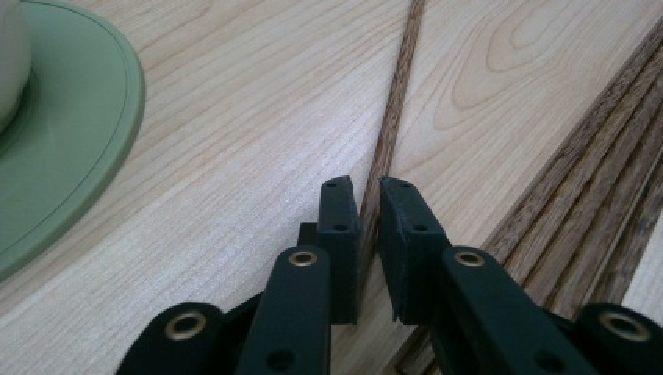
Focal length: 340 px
depth reading for the green saucer (mm) ... 125
